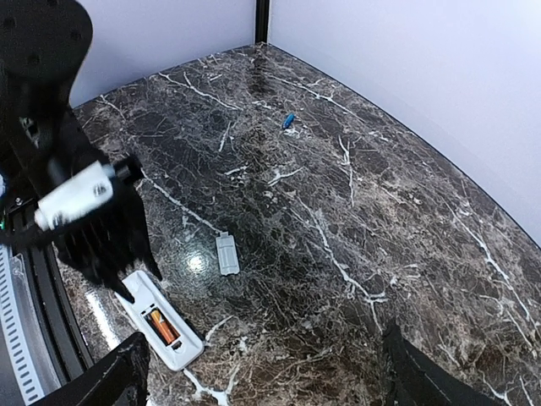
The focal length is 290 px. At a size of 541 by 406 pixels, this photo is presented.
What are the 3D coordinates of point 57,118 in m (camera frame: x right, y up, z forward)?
(-0.109, 0.045, 0.122)

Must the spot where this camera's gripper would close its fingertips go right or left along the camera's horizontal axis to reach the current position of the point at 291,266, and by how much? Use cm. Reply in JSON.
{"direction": "right", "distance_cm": 3.7}

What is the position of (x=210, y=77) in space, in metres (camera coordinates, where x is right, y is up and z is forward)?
(-0.128, 0.308, 0.653)

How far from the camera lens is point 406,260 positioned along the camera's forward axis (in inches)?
15.00

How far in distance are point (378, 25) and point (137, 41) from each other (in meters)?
0.584

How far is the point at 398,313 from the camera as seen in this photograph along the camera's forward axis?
333 mm

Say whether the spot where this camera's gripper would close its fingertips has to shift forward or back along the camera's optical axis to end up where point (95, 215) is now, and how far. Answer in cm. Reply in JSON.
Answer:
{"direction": "forward", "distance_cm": 4.2}

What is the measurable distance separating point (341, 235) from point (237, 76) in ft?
1.550

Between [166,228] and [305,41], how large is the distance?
64.7cm

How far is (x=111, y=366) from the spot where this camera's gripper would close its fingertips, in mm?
52

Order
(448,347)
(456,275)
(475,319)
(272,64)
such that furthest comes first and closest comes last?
(272,64)
(456,275)
(475,319)
(448,347)

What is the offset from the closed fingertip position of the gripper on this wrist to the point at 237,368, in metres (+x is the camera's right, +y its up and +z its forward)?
(-0.028, -0.132, 0.195)

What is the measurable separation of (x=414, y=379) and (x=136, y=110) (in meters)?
0.644

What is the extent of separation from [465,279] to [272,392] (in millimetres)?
327

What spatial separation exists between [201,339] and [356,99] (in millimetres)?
591

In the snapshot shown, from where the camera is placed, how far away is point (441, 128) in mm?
533

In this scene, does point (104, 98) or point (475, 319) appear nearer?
point (475, 319)

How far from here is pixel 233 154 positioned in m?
0.490

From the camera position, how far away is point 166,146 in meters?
0.495

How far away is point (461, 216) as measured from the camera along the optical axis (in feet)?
1.430

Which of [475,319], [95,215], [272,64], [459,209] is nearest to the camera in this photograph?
[95,215]

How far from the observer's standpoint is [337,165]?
1.602 ft

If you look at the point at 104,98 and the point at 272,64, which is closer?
the point at 104,98

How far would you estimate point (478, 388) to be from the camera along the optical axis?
0.260 metres

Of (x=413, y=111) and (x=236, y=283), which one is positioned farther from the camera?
(x=413, y=111)

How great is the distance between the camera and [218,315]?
0.326 m

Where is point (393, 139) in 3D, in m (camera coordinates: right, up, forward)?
(0.269, 0.131, 0.544)
